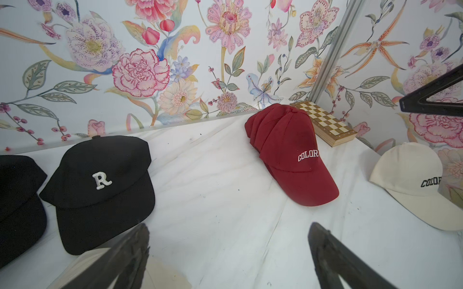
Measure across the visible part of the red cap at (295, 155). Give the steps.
Physical size ~ 13.4 cm
Opposite edges: (267, 168), (317, 146)
Size in the image = sqrt((317 - 267)**2 + (168 - 146)**2) = 55 px
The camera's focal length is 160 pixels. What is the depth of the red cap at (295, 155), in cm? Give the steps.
Distance = focal length * physical size / size in the image = 160 * 13.4 / 55 = 39.0 cm
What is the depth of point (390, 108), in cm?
57.5
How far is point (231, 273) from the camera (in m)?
0.287
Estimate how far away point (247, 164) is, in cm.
46.8
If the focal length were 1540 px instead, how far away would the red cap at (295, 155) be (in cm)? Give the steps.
Distance = focal length * physical size / size in the image = 1540 * 13.4 / 55 = 375.2 cm
